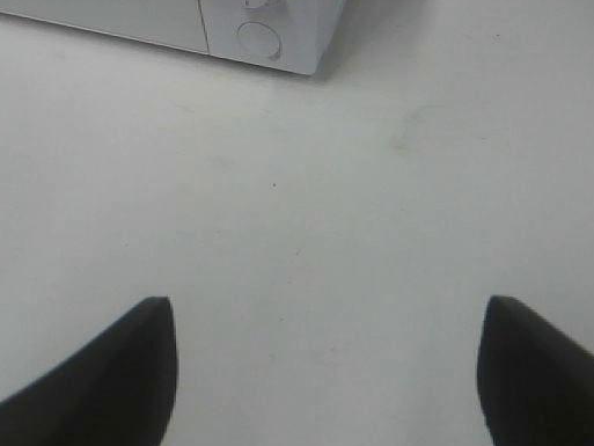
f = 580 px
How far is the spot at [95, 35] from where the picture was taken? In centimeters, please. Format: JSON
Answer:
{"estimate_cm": 52.5}
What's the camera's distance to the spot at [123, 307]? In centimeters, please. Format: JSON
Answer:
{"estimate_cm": 39.6}
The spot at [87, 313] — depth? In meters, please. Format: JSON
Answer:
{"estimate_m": 0.395}
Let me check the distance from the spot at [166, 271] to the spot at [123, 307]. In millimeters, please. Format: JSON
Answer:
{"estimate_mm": 36}
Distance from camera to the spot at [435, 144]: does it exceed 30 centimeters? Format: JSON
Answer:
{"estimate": true}
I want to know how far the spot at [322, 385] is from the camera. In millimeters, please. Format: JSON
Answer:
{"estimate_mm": 365}
